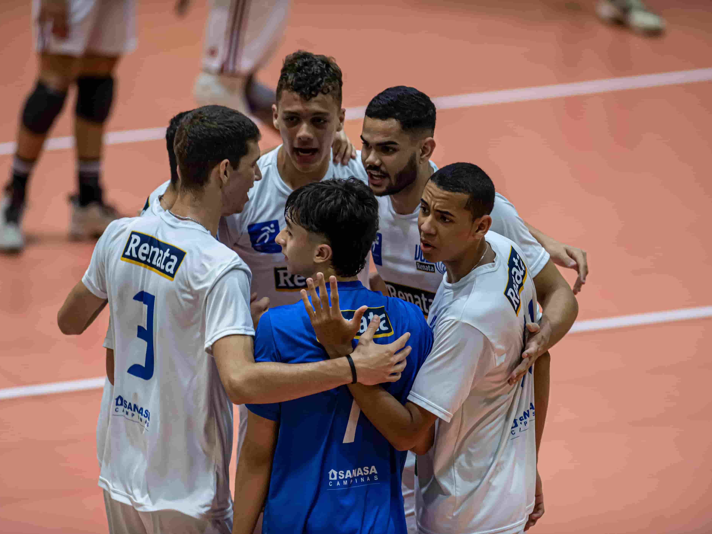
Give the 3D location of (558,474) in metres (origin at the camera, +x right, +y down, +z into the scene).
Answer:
(1.15, 1.18, 10.07)

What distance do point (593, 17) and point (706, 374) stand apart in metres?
13.4

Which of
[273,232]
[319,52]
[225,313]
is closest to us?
[225,313]

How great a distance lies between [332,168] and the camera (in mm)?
8031

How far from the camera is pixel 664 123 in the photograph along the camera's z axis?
19085 millimetres

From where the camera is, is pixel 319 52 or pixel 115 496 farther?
pixel 319 52

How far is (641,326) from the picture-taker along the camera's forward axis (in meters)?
12.8

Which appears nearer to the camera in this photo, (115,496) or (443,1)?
(115,496)

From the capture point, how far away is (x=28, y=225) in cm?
1623

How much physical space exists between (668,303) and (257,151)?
24.7ft

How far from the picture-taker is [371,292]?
227 inches

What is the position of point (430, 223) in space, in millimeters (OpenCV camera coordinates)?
(257, -151, 6118)

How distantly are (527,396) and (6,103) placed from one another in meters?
15.1

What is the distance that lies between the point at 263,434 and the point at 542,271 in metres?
1.98

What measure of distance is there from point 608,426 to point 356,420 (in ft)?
17.8

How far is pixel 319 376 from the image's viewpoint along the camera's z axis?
211 inches

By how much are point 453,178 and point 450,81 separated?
15440mm

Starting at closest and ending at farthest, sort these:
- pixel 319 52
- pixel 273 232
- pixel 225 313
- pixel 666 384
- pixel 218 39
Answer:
1. pixel 225 313
2. pixel 273 232
3. pixel 666 384
4. pixel 218 39
5. pixel 319 52

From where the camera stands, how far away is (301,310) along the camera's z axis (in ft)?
18.5

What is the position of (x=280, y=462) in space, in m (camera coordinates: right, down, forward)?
(-0.24, 0.63, 5.68)

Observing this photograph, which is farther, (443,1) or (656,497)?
(443,1)

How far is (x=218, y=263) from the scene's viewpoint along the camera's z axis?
5886 millimetres

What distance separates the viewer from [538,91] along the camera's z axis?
67.7 ft
